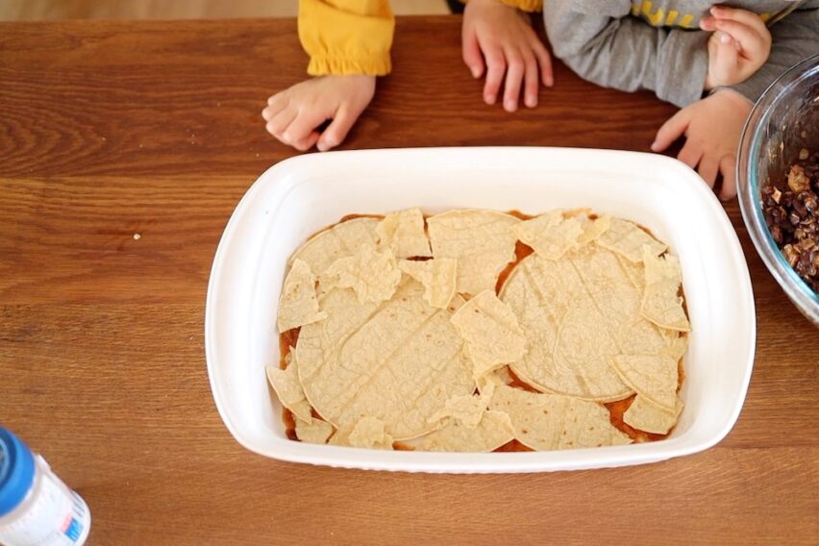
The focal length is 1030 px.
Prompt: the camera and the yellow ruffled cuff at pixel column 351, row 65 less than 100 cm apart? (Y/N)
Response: Y

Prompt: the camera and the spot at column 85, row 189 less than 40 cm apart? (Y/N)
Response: N

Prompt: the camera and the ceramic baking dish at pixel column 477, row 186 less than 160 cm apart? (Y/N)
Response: Y

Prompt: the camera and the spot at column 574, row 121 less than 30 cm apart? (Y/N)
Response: N

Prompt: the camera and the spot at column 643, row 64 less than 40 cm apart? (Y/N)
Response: N

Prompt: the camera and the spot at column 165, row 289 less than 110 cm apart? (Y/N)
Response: Y

